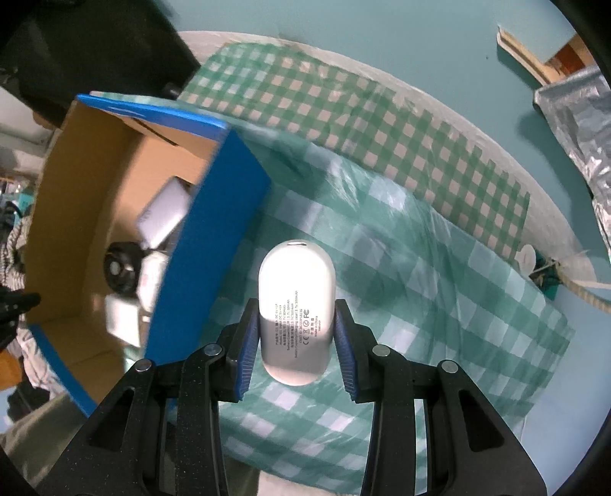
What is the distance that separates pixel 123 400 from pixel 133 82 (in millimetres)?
1010

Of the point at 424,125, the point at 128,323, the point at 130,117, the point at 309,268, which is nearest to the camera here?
the point at 309,268

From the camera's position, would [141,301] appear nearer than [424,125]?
Yes

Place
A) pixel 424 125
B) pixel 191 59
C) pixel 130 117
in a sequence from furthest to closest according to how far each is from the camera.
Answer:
pixel 191 59 → pixel 424 125 → pixel 130 117

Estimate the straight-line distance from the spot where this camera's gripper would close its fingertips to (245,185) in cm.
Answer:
9.6

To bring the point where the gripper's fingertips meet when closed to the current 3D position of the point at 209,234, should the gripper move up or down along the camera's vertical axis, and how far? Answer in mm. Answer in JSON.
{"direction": "up", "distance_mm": 45}

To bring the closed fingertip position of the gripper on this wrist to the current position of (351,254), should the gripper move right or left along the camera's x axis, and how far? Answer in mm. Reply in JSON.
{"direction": "right", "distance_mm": 48}

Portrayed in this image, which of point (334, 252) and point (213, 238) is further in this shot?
point (334, 252)

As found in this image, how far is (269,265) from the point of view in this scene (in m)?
0.102

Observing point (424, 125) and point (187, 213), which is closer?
point (187, 213)

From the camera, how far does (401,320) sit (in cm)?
20.3

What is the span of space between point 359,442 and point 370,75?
78.2cm

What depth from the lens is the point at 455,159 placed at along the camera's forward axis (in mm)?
503

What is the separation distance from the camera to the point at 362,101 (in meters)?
0.515

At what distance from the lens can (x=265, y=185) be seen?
0.680ft

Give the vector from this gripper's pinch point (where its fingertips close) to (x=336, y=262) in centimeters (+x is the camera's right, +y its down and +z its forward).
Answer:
(3.5, -2.3, 8.1)

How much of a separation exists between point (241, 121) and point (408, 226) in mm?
198

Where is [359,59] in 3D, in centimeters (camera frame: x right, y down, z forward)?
(17.3, -51.1, 47.3)

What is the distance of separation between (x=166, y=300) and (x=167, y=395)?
0.074 m

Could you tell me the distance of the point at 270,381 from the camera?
0.707 feet

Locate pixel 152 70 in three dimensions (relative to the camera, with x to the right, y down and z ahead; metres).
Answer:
(-0.566, -0.698, 0.602)

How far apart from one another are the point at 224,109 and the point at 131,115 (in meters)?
0.549

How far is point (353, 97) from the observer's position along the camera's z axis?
52.1 centimetres

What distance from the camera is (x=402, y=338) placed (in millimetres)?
202

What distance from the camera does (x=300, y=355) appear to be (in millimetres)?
104

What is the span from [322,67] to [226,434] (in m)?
0.831

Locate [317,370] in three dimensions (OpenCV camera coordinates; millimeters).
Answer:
(11, 62, 106)
